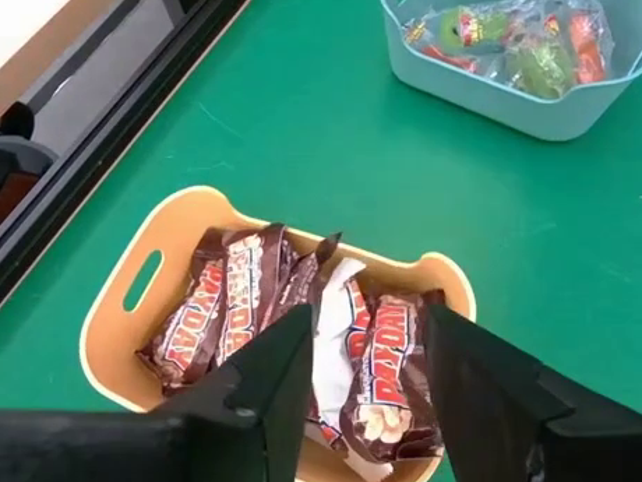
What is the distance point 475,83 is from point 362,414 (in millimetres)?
209

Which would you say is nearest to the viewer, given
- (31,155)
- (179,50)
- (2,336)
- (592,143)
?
(2,336)

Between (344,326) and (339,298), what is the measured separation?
12 millimetres

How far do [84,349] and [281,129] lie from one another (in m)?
0.19

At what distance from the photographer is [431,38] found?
304 millimetres

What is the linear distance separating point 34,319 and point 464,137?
286mm

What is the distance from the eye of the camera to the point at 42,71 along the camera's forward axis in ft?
1.20

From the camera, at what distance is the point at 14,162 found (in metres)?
0.80

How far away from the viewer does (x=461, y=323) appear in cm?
9.2

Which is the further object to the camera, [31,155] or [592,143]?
[31,155]

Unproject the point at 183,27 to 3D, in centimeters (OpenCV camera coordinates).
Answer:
(-10.6, -16.5, 34.8)

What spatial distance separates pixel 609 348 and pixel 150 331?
230 millimetres

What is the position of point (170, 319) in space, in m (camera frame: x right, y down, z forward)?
(-0.076, 0.039, 0.226)

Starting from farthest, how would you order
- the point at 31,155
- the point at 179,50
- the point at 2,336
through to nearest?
the point at 31,155 → the point at 179,50 → the point at 2,336

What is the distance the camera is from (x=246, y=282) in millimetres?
211

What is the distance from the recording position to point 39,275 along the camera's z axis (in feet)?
0.90

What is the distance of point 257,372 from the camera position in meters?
0.07

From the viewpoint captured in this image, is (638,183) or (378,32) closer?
(638,183)

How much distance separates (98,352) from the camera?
0.631 feet

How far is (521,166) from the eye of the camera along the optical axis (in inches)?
10.96

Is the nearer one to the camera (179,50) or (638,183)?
(638,183)

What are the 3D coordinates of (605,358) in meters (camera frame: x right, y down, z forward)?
(0.140, 0.058, 0.223)

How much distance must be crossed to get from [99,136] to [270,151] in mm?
117
